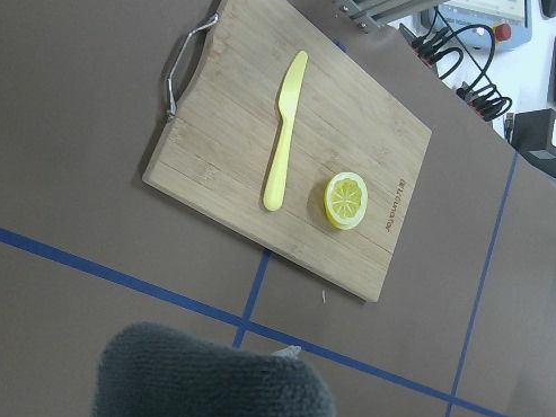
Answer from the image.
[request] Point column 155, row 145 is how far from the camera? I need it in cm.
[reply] Depth: 47.4 centimeters.
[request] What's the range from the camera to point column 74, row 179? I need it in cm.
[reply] It's about 43.0 centimeters away.
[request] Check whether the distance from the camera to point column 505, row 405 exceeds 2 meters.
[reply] no
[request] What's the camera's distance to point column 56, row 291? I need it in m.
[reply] 0.420 meters.
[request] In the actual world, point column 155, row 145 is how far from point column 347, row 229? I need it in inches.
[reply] It's about 9.1 inches.
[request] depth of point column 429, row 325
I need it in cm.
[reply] Roughly 71.7 centimeters from the viewpoint.
